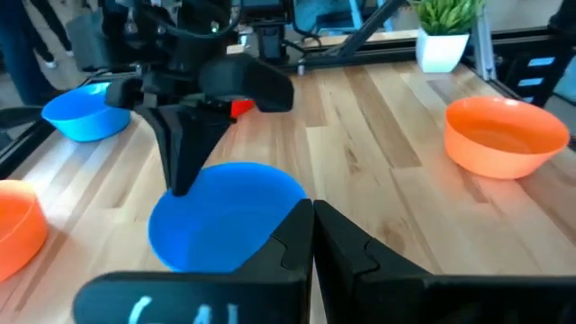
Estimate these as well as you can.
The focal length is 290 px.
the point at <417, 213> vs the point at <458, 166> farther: the point at <458, 166>
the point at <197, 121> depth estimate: 23.6 cm
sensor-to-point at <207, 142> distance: 24.9 cm
